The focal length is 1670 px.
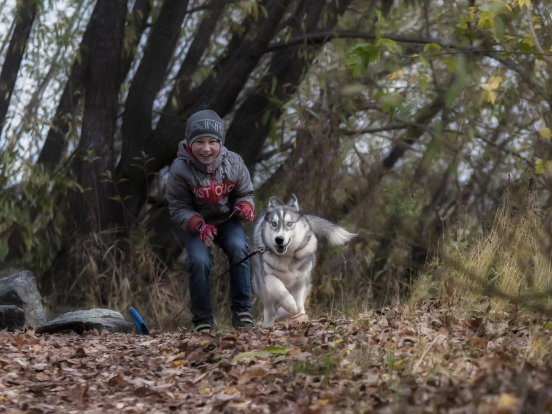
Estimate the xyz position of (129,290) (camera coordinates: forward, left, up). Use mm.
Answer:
(21499, 1885, -1070)

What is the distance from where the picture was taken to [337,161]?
2132cm

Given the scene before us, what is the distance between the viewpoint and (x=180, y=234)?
2379 cm

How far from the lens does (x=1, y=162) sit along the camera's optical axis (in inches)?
866

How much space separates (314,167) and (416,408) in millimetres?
13586

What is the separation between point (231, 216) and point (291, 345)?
14.2 ft

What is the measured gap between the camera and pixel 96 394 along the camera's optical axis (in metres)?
9.99

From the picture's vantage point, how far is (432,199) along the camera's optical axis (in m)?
24.1

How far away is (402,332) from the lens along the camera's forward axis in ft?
36.5

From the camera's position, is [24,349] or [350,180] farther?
[350,180]

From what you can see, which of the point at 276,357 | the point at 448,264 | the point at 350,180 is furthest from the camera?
the point at 350,180

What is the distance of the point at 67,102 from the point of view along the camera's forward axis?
2325 centimetres

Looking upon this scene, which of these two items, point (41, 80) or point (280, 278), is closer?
point (280, 278)

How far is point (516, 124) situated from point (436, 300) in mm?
7656

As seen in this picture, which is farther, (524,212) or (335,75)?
(335,75)

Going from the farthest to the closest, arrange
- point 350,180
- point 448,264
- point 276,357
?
point 350,180, point 448,264, point 276,357

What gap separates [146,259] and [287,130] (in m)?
3.36

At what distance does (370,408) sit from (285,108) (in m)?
14.0

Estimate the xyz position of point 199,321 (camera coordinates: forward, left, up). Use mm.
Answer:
(15114, 689, -1030)

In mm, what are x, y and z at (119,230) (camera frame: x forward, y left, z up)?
(22785, 2130, -317)

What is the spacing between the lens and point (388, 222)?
2078cm

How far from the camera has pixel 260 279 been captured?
1544 cm

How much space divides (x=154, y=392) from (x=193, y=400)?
493mm
